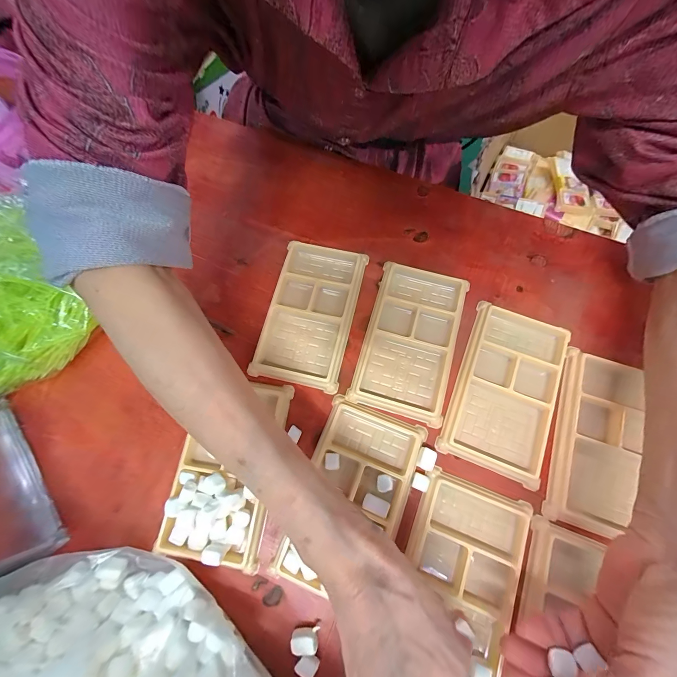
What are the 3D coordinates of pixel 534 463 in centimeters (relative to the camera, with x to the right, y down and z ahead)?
(14.9, 9.5, 24.0)

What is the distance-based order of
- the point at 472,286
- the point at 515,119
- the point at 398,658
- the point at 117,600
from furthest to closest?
the point at 472,286 → the point at 515,119 → the point at 117,600 → the point at 398,658

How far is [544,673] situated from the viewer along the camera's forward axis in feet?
0.58

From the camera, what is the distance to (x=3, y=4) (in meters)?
0.60

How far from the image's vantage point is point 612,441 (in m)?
0.24

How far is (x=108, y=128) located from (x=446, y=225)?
27.6 cm

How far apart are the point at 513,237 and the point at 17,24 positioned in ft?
1.17

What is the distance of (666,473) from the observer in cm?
16.7

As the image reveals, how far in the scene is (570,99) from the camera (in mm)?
218

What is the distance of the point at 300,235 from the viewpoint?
32.3 cm

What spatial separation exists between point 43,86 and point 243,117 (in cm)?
27.7

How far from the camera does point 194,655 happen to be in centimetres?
19.6

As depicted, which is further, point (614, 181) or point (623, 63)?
point (614, 181)

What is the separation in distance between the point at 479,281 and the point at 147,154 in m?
0.27

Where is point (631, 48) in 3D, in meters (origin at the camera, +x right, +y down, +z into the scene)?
(0.167, -0.165, 0.181)

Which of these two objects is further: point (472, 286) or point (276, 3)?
point (472, 286)

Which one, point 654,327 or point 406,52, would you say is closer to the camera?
point 406,52

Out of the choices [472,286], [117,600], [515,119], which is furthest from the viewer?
[472,286]

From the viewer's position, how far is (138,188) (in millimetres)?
168

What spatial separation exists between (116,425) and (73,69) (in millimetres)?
239

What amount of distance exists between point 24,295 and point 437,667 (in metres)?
0.39

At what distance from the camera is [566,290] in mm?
294

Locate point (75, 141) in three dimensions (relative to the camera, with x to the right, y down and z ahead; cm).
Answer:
(-12.4, -9.3, 15.0)
